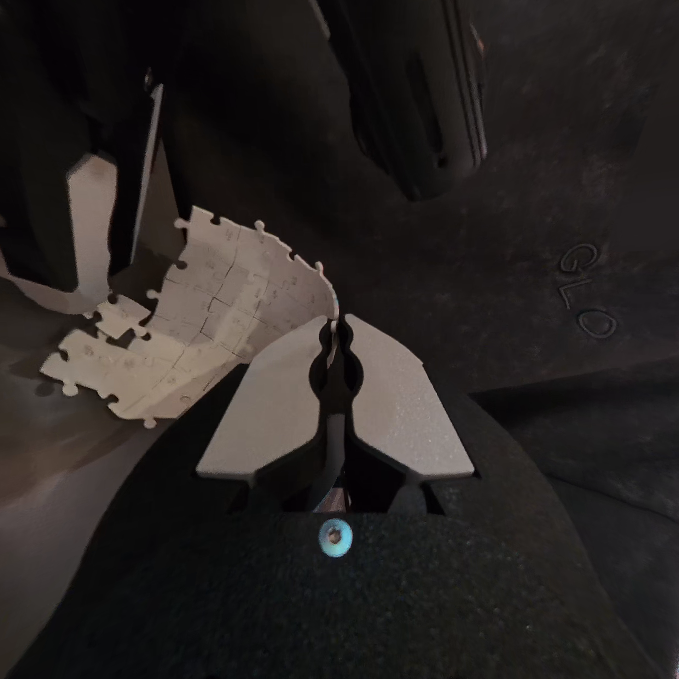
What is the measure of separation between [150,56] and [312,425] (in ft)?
0.327

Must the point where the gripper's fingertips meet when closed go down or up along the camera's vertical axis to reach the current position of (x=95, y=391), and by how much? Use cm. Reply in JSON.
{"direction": "down", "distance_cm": 3.6}

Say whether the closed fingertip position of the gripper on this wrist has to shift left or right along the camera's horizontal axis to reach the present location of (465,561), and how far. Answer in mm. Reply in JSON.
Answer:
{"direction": "right", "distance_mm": 22}

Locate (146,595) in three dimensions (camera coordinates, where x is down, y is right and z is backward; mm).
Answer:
(38, -29, -43)

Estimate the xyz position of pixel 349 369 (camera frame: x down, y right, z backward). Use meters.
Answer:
(0.011, 0.003, -0.100)

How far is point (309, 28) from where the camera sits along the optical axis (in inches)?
6.78

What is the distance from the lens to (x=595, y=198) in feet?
0.619

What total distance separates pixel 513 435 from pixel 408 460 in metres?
0.223

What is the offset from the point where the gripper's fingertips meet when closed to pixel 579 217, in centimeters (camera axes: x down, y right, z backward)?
(-7.3, 16.4, -5.0)

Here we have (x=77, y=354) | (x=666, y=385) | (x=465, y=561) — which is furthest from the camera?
(x=666, y=385)

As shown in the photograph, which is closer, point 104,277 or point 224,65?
point 104,277

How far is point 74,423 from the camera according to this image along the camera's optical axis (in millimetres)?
136

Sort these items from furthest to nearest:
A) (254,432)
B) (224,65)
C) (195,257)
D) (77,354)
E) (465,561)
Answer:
(224,65), (195,257), (77,354), (254,432), (465,561)

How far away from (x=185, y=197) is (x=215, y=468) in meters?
0.217

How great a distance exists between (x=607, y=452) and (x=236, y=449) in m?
0.281

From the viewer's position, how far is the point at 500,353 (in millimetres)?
224

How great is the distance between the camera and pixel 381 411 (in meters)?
0.078

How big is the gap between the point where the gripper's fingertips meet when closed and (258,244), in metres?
0.070

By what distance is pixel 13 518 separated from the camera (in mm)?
114

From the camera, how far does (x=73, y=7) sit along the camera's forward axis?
4.3 cm

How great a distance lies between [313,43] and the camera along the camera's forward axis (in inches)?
6.86

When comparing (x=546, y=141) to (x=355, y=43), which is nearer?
(x=355, y=43)

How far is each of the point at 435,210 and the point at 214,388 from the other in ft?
0.620

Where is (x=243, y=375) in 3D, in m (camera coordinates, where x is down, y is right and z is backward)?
(0.011, -0.030, -0.090)

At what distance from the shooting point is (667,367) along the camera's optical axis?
0.679ft

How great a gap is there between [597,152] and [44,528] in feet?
1.168

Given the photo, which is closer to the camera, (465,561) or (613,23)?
(465,561)
